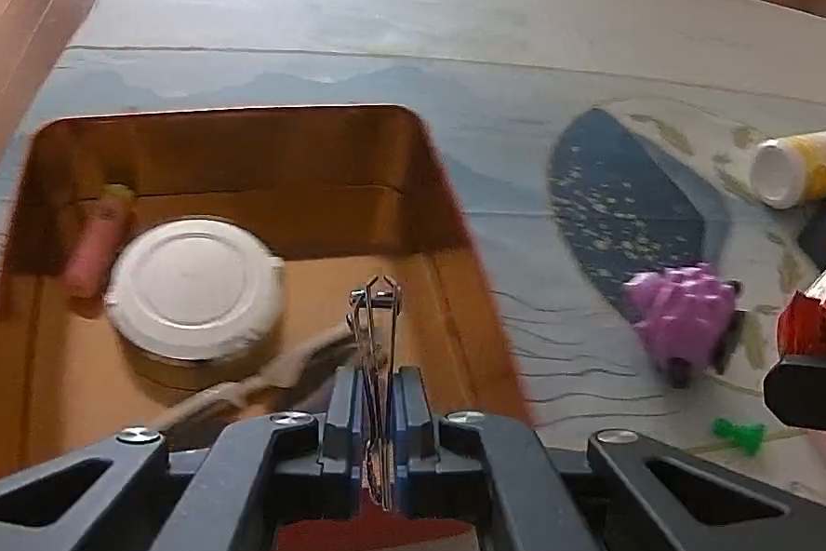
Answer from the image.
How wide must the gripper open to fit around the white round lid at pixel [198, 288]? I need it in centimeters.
7.2
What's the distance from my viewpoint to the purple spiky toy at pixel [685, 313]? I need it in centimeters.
28.5
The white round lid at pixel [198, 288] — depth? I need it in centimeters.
27.4
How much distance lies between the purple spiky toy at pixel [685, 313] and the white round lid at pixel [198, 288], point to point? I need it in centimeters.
20.9
